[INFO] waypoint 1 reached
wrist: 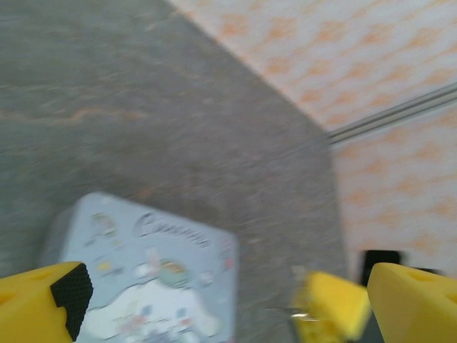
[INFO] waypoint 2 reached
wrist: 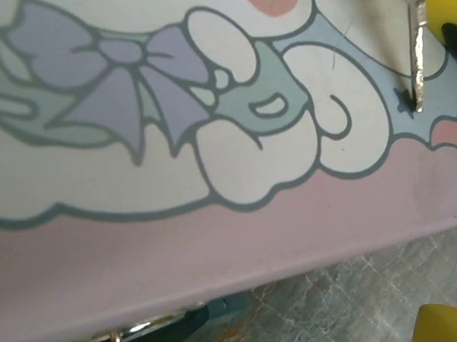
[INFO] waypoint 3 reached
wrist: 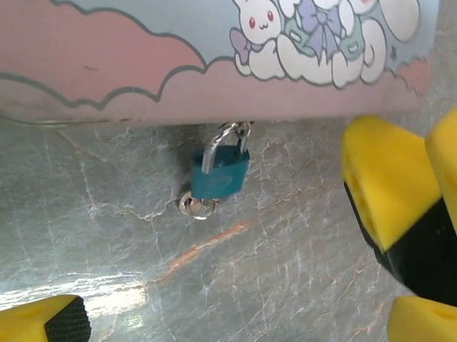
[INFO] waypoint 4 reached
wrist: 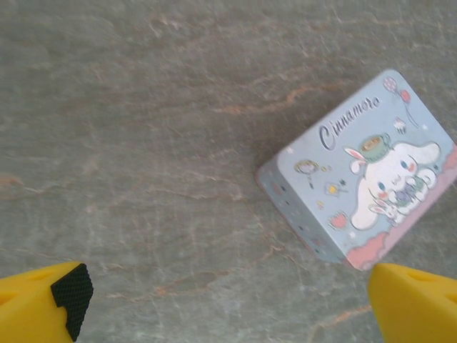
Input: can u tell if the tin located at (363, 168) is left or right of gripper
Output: right
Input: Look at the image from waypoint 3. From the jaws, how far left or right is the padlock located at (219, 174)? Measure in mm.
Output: 7 mm to the left
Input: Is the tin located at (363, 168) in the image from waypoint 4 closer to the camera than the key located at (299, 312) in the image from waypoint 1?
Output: no
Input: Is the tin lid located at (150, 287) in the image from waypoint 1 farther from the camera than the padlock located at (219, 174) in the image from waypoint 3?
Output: yes
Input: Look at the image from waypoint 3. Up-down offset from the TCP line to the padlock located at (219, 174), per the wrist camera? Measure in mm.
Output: 8 mm up
